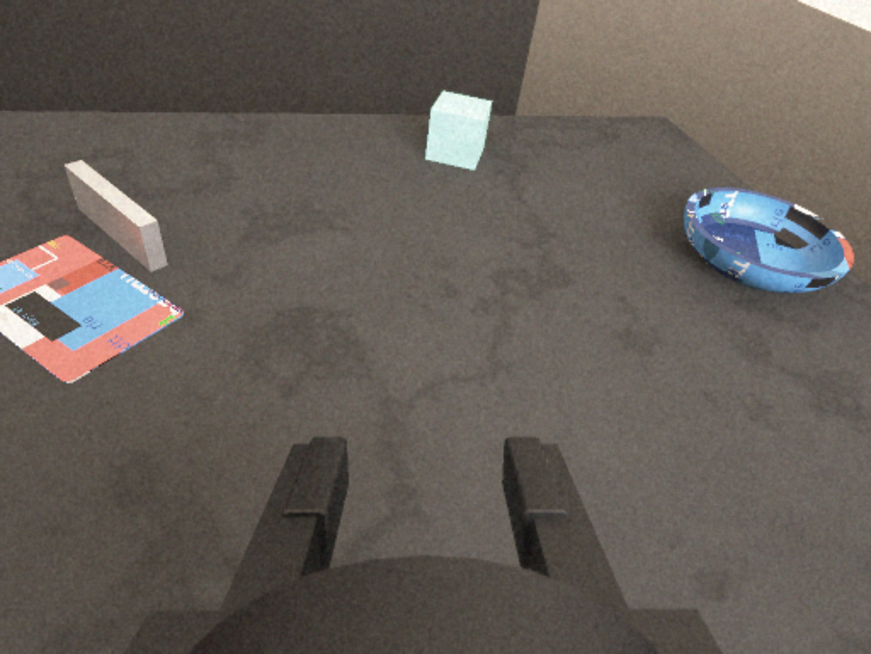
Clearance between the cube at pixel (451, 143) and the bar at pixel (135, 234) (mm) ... 182
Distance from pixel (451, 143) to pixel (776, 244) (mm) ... 206
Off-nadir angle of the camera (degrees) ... 48
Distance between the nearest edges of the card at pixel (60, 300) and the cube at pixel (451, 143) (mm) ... 197
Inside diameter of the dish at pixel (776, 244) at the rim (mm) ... 80
